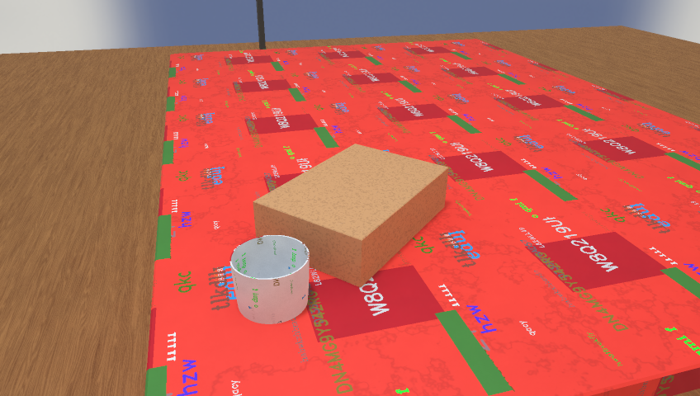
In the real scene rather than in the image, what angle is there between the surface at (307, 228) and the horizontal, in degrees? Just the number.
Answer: 90
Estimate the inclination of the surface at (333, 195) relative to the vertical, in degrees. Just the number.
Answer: 90
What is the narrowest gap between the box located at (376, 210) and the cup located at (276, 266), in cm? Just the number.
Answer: 2.5
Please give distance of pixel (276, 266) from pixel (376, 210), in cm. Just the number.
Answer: 10.9
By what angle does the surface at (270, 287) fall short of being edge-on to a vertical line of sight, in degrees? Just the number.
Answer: 2
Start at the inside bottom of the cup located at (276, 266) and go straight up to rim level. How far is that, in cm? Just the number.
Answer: 4.5
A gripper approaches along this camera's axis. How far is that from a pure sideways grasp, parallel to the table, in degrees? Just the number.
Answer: 28
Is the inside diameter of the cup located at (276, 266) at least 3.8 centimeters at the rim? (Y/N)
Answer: Y
